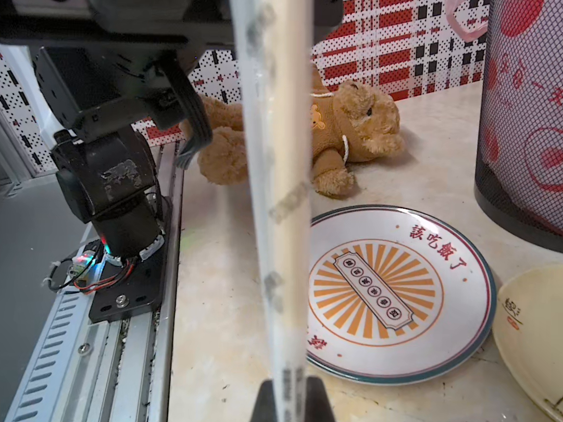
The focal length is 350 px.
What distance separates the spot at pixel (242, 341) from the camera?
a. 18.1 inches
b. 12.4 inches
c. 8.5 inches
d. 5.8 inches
b.
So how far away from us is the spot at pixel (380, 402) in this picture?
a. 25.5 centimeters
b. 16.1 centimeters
a.
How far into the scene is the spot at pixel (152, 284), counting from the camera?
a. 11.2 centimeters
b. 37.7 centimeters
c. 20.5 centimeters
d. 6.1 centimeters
b.
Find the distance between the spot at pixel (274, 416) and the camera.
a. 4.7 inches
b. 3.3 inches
b.
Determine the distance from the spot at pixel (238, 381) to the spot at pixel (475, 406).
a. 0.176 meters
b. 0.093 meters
a.
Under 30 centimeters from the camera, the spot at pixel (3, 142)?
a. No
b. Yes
a.
